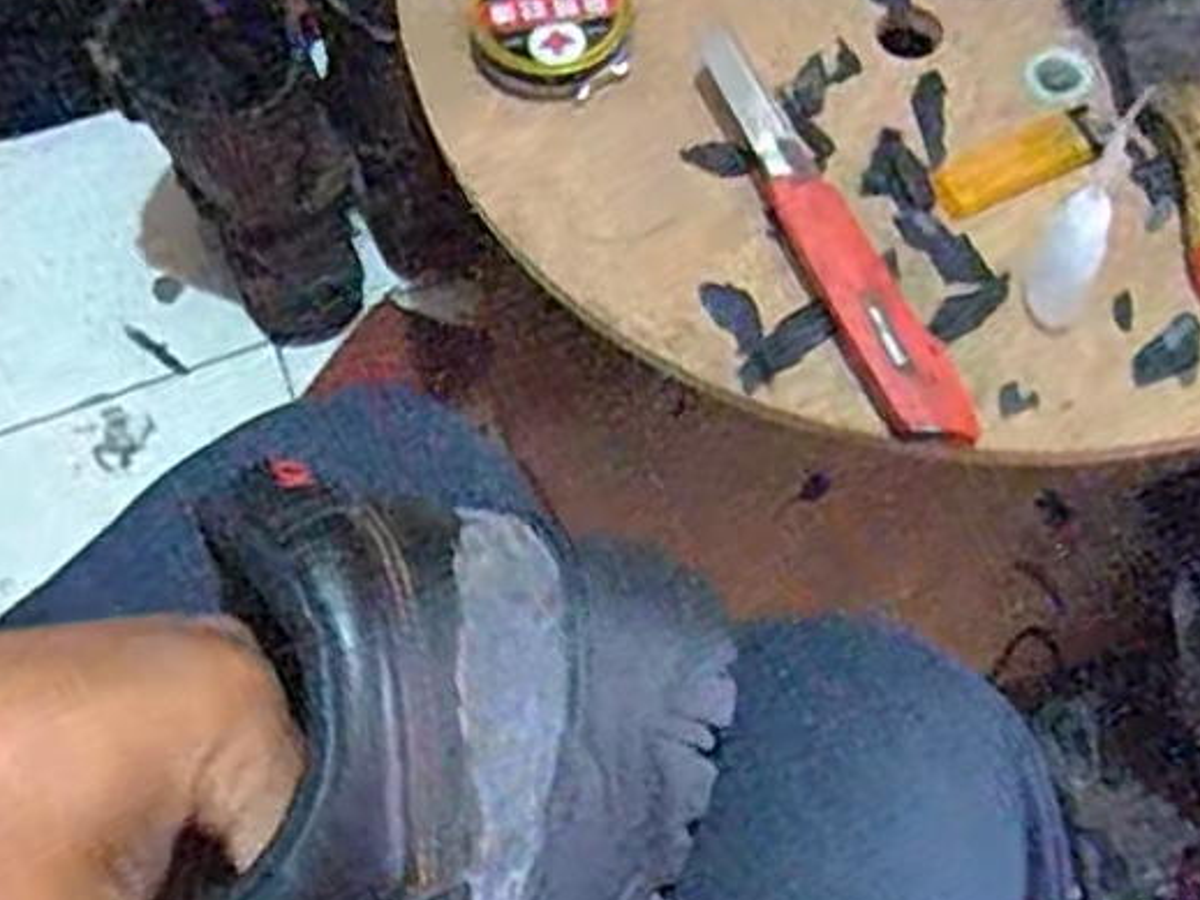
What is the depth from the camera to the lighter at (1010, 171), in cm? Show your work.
Opposite edges: (936, 203), (1107, 128)
Real size across the view ≈ 8.0 cm
Apparent size = √((1107 − 936)² + (203 − 128)²) = 187 px
Focal length ≈ 1410 px
Depth = focal length × real size ÷ apparent size = 1410 × 8.0 ÷ 187 = 60.3 cm
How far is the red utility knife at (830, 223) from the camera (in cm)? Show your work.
Opposite edges: (703, 43), (956, 445)
Real size across the view ≈ 19.6 cm
Apparent size = √((956 − 703)² + (445 − 43)²) = 475 px
Depth = focal length × real size ÷ apparent size = 1410 × 19.6 ÷ 475 = 58.2 cm
